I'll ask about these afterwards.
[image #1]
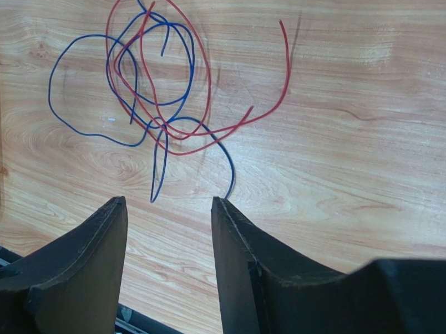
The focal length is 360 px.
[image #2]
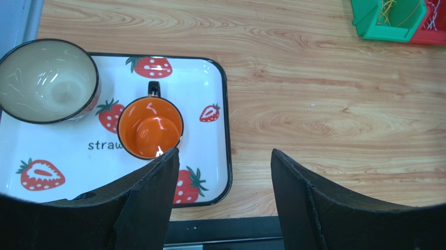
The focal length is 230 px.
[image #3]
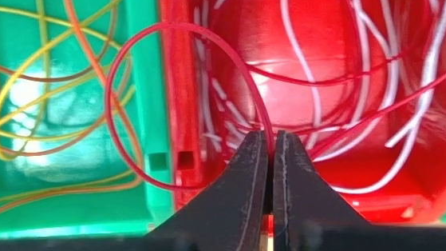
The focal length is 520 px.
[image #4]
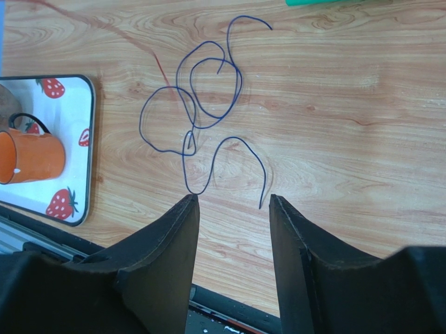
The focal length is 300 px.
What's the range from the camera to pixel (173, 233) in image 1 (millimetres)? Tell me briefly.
The depth of pixel (173, 233) in image 1 is 358 mm.

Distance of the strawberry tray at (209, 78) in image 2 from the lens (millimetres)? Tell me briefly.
The strawberry tray at (209, 78) in image 2 has a depth from the camera of 430 mm.

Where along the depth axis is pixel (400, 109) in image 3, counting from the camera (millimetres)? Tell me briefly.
The depth of pixel (400, 109) in image 3 is 248 mm.

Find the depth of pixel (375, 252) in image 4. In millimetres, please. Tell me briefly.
Along the camera's viewing axis, pixel (375, 252) in image 4 is 315 mm out.

